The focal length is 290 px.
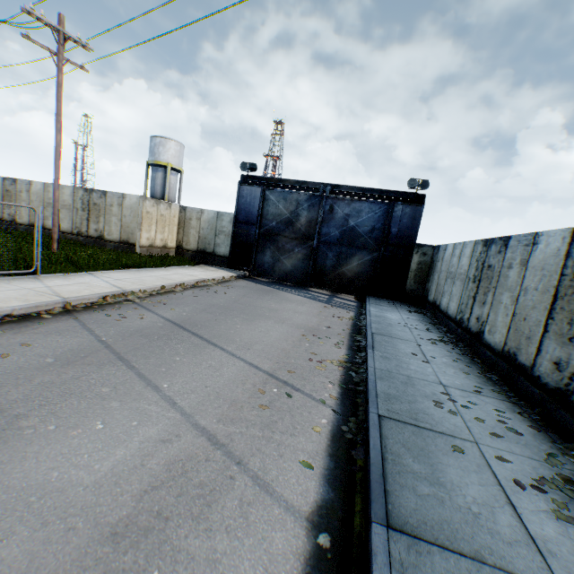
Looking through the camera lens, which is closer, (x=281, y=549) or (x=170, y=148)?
(x=281, y=549)

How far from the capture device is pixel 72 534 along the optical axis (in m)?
2.28

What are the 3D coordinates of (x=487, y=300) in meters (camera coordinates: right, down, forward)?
(5.64, 0.39, 8.07)

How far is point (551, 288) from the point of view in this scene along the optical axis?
5504 mm

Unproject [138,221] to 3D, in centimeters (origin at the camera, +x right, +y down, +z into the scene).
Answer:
(-863, -378, 1669)

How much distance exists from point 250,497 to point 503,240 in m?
8.67

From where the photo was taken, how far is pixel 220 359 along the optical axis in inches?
230

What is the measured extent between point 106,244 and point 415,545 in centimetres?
1988

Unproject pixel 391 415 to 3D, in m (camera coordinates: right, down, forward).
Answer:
(1.60, 1.97, 4.39)

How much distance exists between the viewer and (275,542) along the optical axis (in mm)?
2477

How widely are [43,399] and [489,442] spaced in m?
6.16

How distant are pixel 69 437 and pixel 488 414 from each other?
6.16 m

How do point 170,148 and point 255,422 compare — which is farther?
point 170,148

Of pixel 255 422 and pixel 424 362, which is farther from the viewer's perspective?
pixel 424 362

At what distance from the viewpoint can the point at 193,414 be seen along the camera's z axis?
3.98 metres

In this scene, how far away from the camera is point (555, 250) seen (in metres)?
5.59

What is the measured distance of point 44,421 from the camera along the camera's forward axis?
11.2 feet

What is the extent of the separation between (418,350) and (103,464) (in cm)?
742

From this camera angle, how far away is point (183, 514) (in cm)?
259

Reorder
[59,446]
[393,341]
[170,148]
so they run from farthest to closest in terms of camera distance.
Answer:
[170,148] → [393,341] → [59,446]

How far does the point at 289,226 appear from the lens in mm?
17859

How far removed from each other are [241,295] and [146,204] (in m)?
9.28

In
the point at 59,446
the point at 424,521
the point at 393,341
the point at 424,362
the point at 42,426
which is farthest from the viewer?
the point at 393,341
